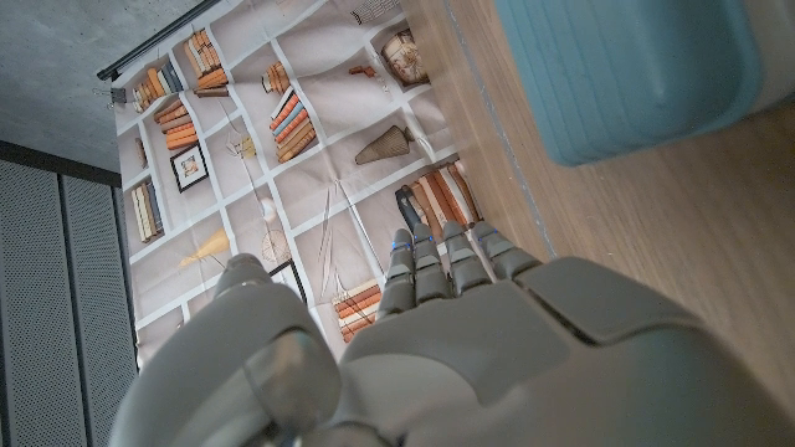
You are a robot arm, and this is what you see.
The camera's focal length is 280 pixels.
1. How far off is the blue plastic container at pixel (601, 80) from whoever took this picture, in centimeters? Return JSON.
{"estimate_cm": 8.5}
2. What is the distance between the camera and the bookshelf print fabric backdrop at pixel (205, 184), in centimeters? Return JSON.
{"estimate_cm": 70.2}
